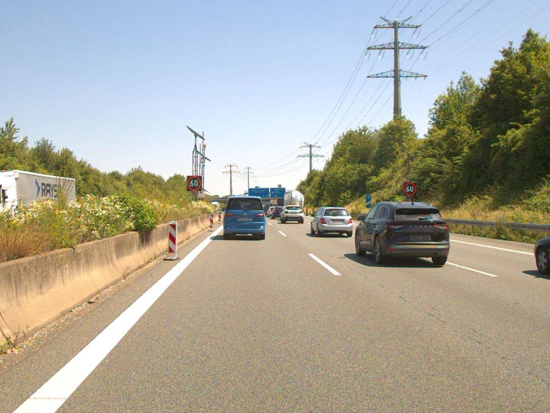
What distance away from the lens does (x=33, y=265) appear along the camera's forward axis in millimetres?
7648

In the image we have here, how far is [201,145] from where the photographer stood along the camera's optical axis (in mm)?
52432

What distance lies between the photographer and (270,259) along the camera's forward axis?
57.8 ft

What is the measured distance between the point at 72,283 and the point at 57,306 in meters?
0.96

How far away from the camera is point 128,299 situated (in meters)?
9.80

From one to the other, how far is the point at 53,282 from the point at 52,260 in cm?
30

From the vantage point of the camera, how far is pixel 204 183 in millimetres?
52458

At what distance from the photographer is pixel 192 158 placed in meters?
47.4

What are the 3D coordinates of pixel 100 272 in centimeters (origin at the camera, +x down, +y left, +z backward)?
(112, 311, -1095)

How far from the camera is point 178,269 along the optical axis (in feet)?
47.4

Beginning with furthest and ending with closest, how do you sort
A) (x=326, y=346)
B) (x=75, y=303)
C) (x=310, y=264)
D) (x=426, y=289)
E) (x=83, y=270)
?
(x=310, y=264)
(x=426, y=289)
(x=83, y=270)
(x=75, y=303)
(x=326, y=346)

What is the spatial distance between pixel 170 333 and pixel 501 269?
34.3 feet

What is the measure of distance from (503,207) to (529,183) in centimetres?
489

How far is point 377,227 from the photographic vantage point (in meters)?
17.2

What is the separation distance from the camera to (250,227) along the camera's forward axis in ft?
88.5

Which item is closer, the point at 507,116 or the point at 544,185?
the point at 544,185

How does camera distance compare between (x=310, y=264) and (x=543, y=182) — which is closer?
(x=310, y=264)

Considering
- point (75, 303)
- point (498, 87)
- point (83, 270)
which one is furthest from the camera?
point (498, 87)

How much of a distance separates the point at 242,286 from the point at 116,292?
7.83 ft

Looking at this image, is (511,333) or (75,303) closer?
(511,333)

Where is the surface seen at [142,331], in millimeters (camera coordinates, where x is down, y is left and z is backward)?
(1424, 1590, -7377)

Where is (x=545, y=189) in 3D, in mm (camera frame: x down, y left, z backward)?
(-935, -15508, -35915)

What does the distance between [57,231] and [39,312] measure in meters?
2.60
